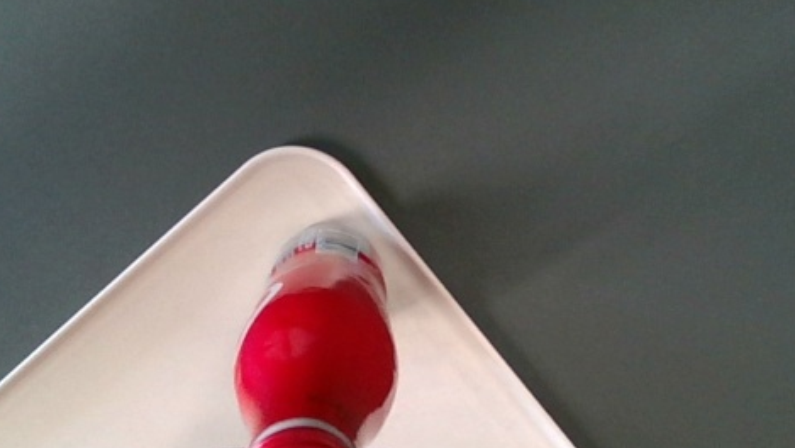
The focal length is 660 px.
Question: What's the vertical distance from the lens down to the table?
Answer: The camera is at 11.7 in.

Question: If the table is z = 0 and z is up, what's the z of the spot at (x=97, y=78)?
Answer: It's 0.0 in up.

